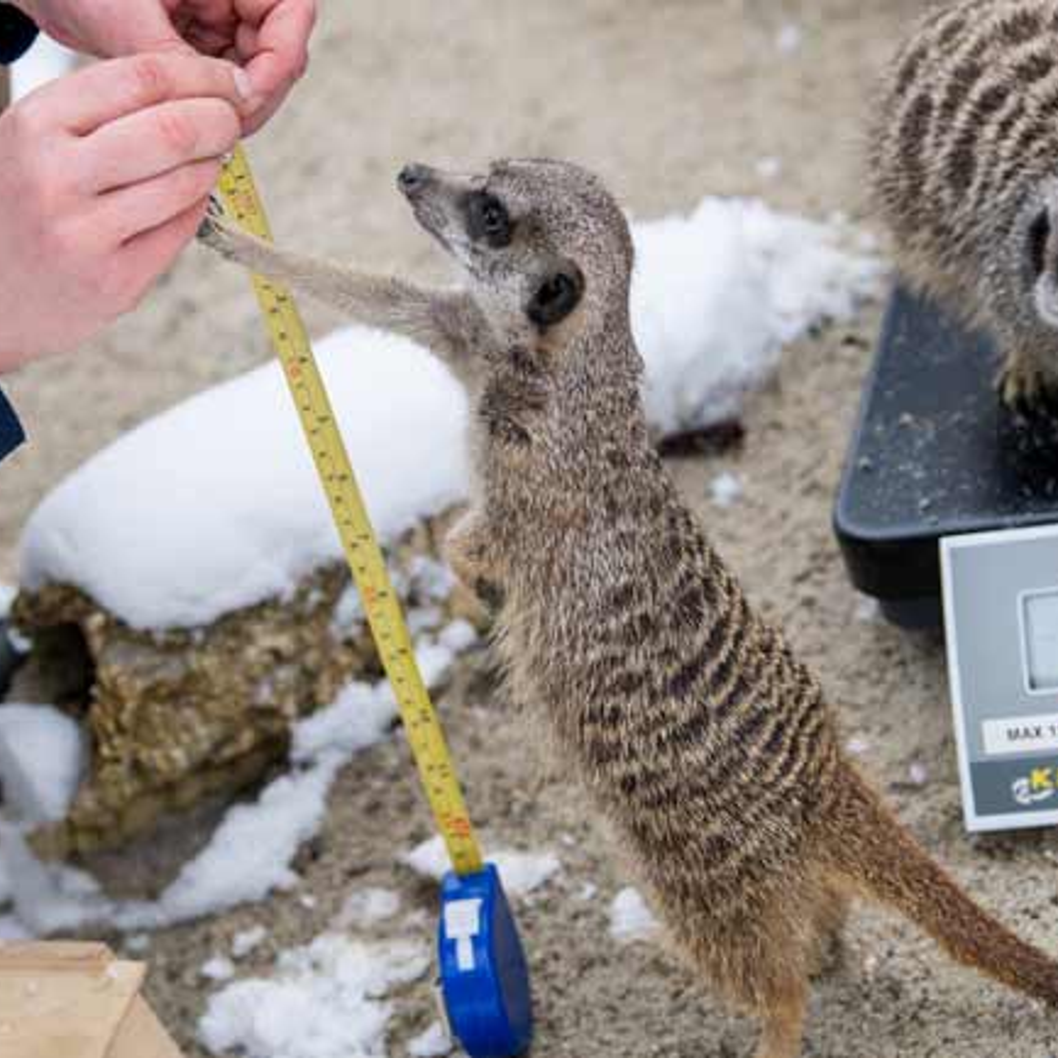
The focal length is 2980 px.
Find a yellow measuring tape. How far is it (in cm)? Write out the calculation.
Pixel: (355, 529)
Edge pixels: (228, 162), (472, 871)
Size in pixels = sqrt((472 - 228)^2 + (871 - 162)^2) = 750 px
Physical size ≈ 29.2 cm
Depth = focal length * physical size / size in pixels = 2980 * 29.2 / 750 = 116.0 cm
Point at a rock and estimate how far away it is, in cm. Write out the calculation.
Pixel: (201, 687)
Edge pixels: (35, 839), (445, 580)
Size in pixels = sqrt((445 - 35)^2 + (839 - 580)^2) = 485 px
Physical size ≈ 21.8 cm
Depth = focal length * physical size / size in pixels = 2980 * 21.8 / 485 = 133.9 cm
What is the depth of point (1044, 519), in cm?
119.7
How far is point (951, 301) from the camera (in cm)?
133.8
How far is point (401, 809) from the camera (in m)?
1.338
